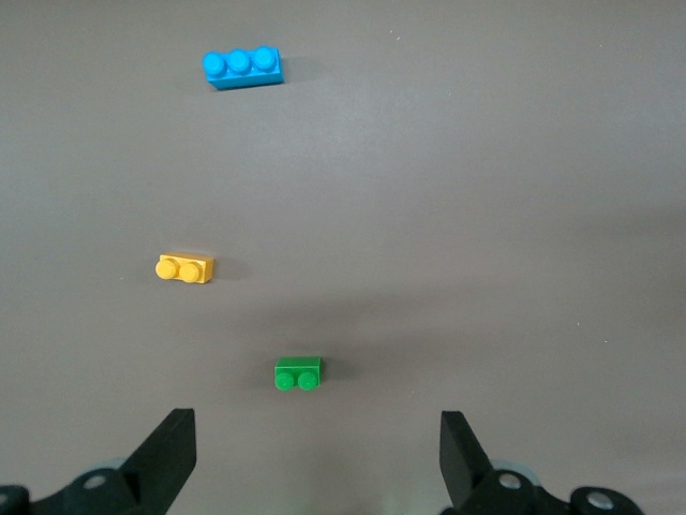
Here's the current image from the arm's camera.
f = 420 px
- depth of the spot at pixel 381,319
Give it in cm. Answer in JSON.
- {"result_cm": 61.3}
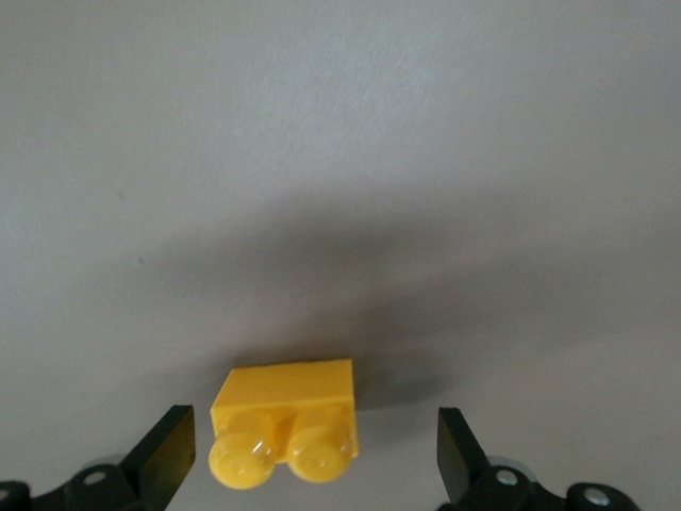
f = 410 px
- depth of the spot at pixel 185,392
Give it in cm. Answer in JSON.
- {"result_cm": 21.3}
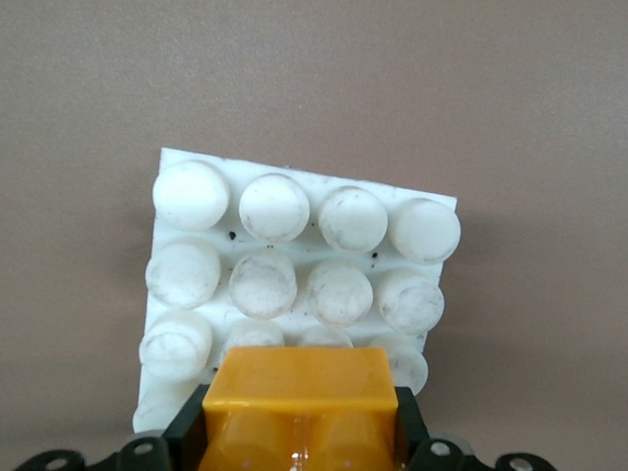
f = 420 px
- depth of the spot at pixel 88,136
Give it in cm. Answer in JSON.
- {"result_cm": 17.0}
